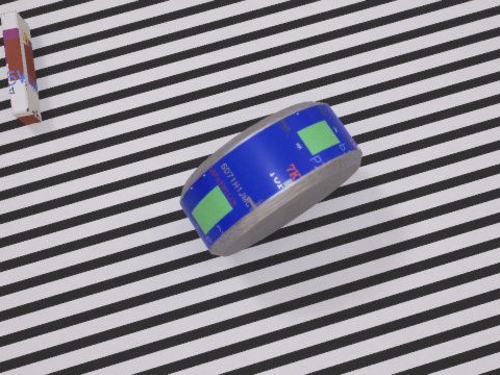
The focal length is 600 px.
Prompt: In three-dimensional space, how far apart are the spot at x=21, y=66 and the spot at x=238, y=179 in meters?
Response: 0.155

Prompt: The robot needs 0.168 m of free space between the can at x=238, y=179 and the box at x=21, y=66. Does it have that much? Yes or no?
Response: No.

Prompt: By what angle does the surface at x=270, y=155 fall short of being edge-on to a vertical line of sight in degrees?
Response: 88

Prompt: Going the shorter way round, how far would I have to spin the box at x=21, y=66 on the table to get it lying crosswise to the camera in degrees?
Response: 79

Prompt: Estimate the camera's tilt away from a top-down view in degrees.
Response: 11

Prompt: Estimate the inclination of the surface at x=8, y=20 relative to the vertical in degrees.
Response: 90

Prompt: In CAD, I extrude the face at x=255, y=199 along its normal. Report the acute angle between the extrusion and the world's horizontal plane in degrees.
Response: 71

